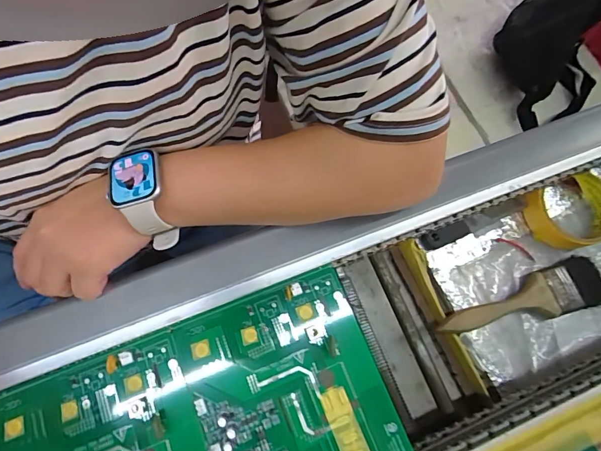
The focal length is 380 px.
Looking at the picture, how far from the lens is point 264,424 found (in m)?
0.283

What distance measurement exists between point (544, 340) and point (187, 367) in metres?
0.346

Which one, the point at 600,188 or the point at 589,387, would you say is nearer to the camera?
the point at 589,387

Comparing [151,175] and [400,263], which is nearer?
[151,175]

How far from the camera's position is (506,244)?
0.430m

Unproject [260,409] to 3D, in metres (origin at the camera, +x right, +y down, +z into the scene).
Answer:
(-0.030, 0.137, 0.285)

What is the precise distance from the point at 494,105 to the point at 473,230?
0.362 m

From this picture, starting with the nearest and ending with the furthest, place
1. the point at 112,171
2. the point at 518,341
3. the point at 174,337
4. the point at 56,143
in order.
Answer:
the point at 56,143 < the point at 112,171 < the point at 174,337 < the point at 518,341

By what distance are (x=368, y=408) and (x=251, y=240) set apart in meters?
0.157

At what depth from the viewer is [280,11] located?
0.771ft

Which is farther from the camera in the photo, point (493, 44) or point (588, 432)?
point (493, 44)

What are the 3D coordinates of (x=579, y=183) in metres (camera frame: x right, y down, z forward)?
(0.316, -0.048, 0.443)

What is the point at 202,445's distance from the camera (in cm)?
27.6

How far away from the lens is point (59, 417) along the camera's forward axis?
270 millimetres

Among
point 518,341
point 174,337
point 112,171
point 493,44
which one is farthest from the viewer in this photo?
point 493,44

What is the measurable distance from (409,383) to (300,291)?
18.7 cm

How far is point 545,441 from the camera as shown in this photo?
11.49 inches

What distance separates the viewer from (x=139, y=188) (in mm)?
247

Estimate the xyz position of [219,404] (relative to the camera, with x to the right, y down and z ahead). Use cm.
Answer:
(-6.1, 13.3, 28.4)

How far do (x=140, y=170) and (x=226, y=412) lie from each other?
18.7 centimetres

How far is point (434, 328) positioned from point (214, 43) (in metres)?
0.343

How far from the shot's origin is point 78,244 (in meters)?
0.250

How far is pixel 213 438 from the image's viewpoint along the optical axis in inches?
10.93
